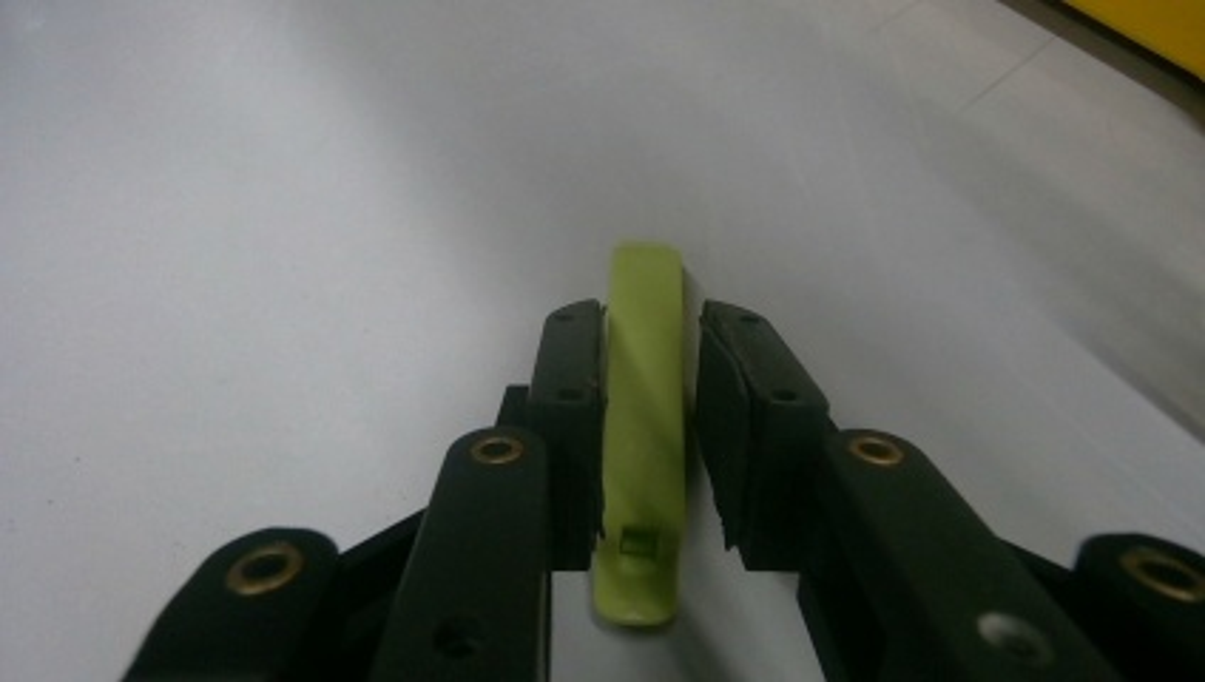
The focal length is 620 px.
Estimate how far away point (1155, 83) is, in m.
0.145
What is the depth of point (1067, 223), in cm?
12.8
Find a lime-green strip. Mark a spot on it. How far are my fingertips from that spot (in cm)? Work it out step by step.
Where the fingertips would meet: at (649, 388), depth ~ 11.2 cm
Lime-green strip: at (643, 427), depth ~ 8.9 cm
Forward = object depth - fingertip depth = 8.9 - 11.2 = -2.3 cm
Right of the fingertips ~ -0.3 cm
Down from the fingertips ~ 0.4 cm
Straight-line distance = sqrt(forward**2 + right**2 + down**2) = sqrt((-2.3)**2 + (-0.3)**2 + 0.4**2) = 2.4 cm
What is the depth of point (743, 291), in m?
0.121
